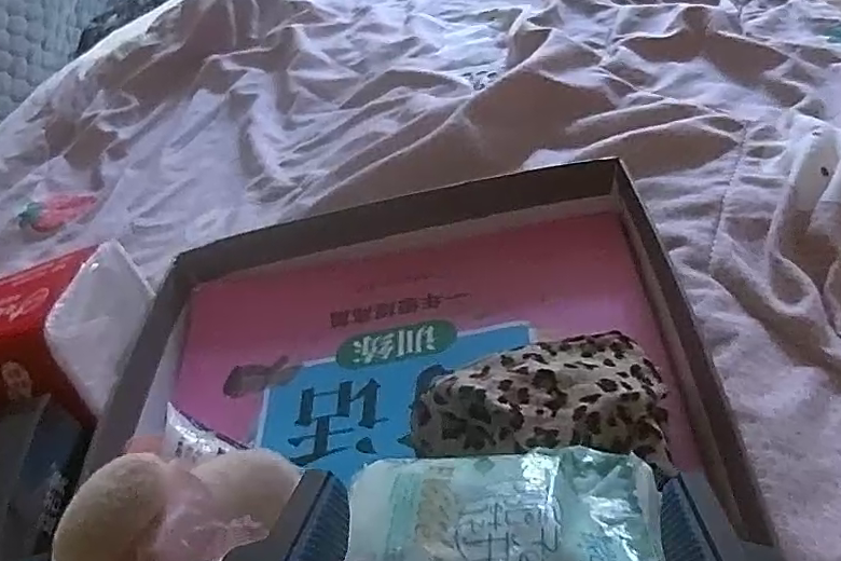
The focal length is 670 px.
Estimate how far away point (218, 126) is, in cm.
50.5
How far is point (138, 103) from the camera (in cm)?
58.9
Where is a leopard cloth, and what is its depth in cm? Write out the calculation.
Location: (591, 393)
Edges: (426, 388), (664, 403)
Apparent span = √((664 - 426)² + (403 - 388)²) = 238 px
Actual span ≈ 7.2 cm
Distance from the camera = focal length · actual span / apparent span = 670 · 7.2 / 238 = 20.3 cm
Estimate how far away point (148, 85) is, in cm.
60.1
